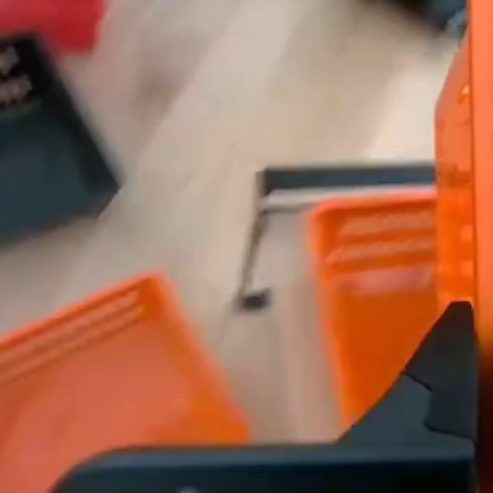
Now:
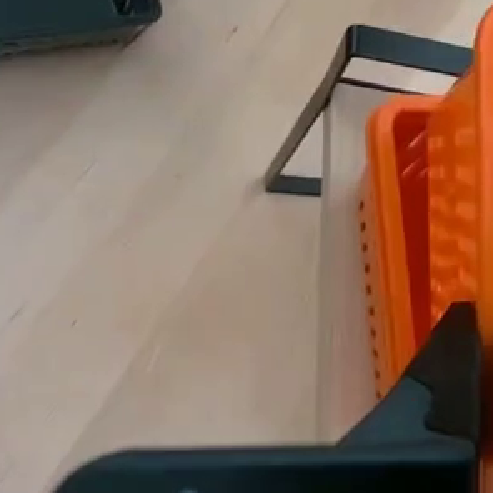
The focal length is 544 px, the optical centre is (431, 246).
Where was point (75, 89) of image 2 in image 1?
[58, 260]
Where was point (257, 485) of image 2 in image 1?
on the gripper
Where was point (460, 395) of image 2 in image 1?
on the gripper
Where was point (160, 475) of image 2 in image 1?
on the gripper
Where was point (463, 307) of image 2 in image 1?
on the gripper
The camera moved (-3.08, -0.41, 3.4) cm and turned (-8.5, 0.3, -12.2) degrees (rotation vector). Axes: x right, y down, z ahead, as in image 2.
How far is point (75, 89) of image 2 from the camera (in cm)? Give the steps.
In image 1: (58, 260)
Lens distortion: too large to triangulate
Estimated depth ≈ 28.3 cm
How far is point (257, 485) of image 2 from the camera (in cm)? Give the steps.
In image 1: it moves with the camera, so can't triangulate
Estimated depth ≈ 3.5 cm
